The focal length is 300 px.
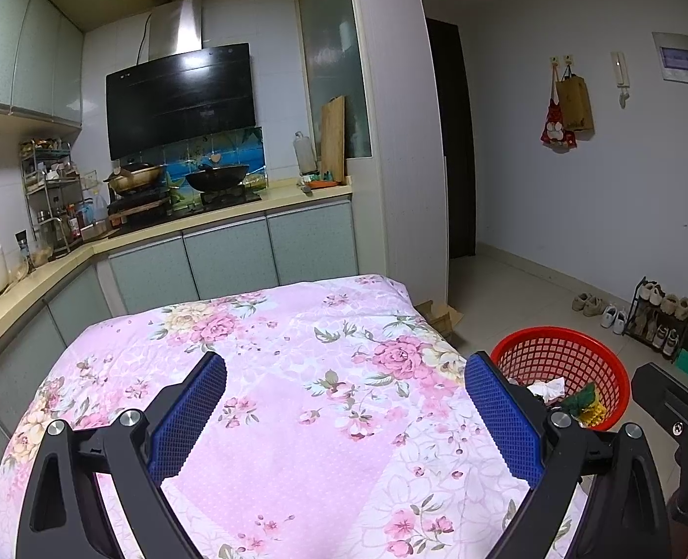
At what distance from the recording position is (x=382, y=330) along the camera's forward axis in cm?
41.8

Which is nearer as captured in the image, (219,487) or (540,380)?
(219,487)

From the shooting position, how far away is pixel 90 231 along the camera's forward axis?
1099 millimetres

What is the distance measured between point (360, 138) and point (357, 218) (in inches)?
14.25

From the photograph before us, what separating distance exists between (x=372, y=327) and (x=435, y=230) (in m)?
0.91

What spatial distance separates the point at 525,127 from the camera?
1.66 meters

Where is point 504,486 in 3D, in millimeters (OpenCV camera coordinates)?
(128, 168, 176)

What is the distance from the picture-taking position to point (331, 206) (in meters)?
1.31

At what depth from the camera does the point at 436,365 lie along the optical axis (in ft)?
1.09

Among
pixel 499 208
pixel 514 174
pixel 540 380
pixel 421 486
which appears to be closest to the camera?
pixel 421 486

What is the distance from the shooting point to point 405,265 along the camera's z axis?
1.23 m

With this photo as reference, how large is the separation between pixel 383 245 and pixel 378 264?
0.11 meters

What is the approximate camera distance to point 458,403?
0.886 ft

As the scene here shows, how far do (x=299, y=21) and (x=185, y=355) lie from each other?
1.97 meters

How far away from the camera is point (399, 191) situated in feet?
3.61

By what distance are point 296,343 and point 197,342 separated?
0.16 m

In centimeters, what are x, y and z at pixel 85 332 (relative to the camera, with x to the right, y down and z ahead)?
(-52.4, 11.2, 44.1)

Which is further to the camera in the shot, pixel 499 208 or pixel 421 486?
pixel 499 208

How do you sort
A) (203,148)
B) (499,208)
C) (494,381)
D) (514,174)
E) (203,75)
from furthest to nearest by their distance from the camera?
(499,208)
(514,174)
(203,148)
(203,75)
(494,381)

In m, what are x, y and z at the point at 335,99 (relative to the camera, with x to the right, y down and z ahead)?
(-0.037, -0.820, 1.209)

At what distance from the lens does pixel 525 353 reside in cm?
39.1

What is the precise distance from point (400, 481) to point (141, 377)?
0.37 metres

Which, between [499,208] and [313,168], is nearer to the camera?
[313,168]
